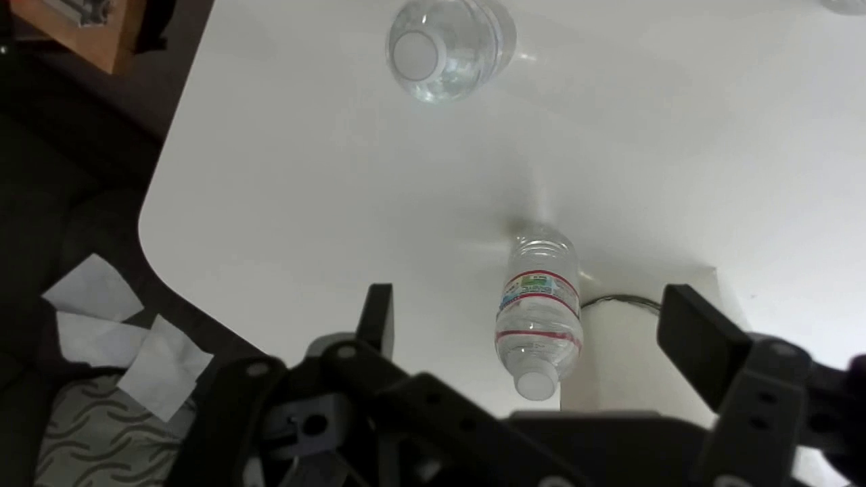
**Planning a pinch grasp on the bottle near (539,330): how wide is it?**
around 5.9 centimetres

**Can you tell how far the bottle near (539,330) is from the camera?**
around 34.9 centimetres

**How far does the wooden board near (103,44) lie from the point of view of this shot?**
around 56.2 centimetres

